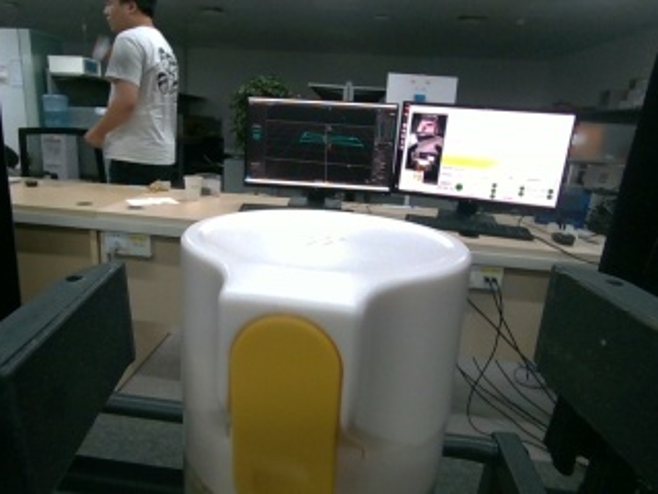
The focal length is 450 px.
Between the spot at (124, 149) and the spot at (227, 87), the one that lies farther from the camera is the spot at (227, 87).
The estimated depth of the spot at (547, 239) from the camera is 1.58 m.
The estimated depth of the spot at (327, 157) from the camera is 1.79 m.
The distance between the lens and the spot at (537, 241) is 1.55 m.
As for the spot at (393, 95) and the spot at (33, 221), the farther away is the spot at (393, 95).
